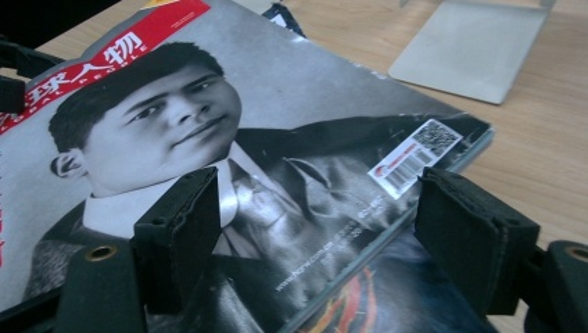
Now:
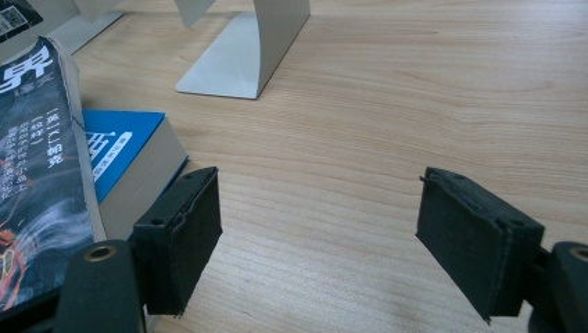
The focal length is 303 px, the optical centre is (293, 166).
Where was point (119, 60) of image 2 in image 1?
[310, 32]
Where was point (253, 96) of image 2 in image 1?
[497, 101]
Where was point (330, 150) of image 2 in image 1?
out of view
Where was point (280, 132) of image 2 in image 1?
[545, 152]
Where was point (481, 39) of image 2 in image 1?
out of view
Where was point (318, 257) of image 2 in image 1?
out of view
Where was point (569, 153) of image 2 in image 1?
out of view
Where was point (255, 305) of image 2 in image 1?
out of view
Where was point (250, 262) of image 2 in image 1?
hidden
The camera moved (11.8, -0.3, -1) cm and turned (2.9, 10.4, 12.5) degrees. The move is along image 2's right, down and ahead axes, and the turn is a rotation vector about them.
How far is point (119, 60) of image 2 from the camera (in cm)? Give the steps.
Match in image 1: (310, 32)
Lens distortion: small
Without the rotation = (310, 32) rotated by (-2.9, -10.4, -12.5) degrees = (228, 54)
Parallax in x = 228 - 119 = 109 px
Pixels from centre = 228 - 293 = -65 px
Depth = (focal length * move right - pixels from centre * move ahead) / parallax = (303 * 11.8 - (-65) * (-1)) / 109 = (3575.4 - 65) / 109 = 3510.4 / 109 = 32.2 cm
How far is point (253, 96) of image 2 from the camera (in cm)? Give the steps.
Match in image 1: (497, 101)
Lens distortion: small
Without the rotation = (497, 101) rotated by (-2.9, -10.4, -12.5) degrees = (409, 89)
Parallax in x = 409 - 253 = 156 px
Pixels from centre = 409 - 293 = 116 px
Depth = (focal length * move right - pixels from centre * move ahead) / parallax = (303 * 11.8 - 116 * (-1)) / 156 = (3575.4 - (-116)) / 156 = 3691.4 / 156 = 23.7 cm
